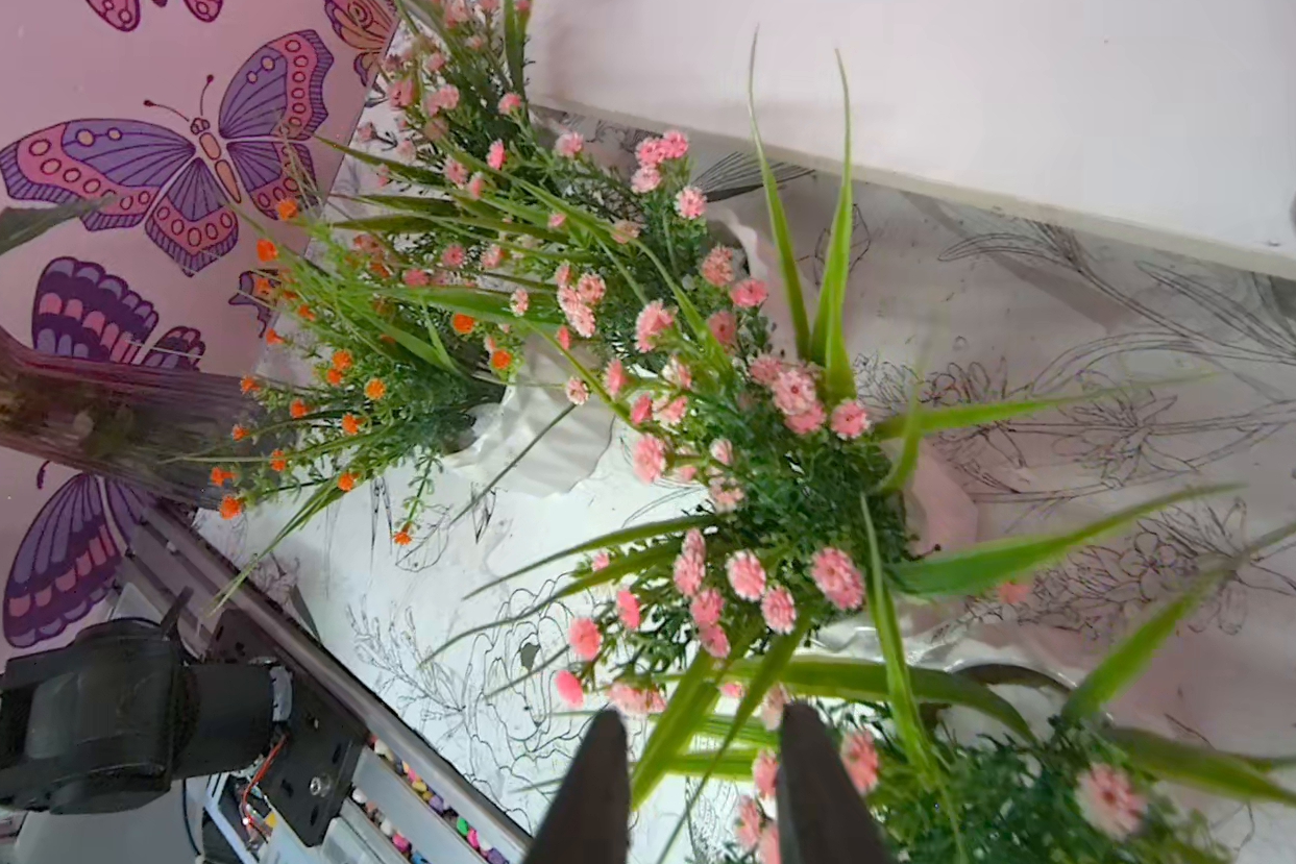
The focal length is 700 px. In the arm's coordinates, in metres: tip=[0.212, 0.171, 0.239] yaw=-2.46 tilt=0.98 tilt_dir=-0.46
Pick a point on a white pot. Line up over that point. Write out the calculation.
White pot: pixel (560, 463)
Going straight down, the gripper lands at: (891, 719)
Error right in the image ≈ -0.212 m
Error up in the image ≈ 0.106 m
Image right, in the arm's axes = (cos(yaw), sin(yaw)) = (cos(-2.46), sin(-2.46)) = (-0.777, -0.630)
Image up, in the arm's axes = (-sin(yaw), cos(yaw)) = (0.630, -0.777)
Move = error right * image right + error up * image up = -0.212 * (-0.777, -0.630) + 0.106 * (0.630, -0.777) = (0.232, 0.051) m
Target = tip + move = (0.212, 0.171) + (0.232, 0.051) = (0.444, 0.222) m
Distance to move = sqrt(0.232^2 + 0.051^2) = 0.238 m
Already lined up (within 0.02 m)? 0.238 >= 0.02, so no
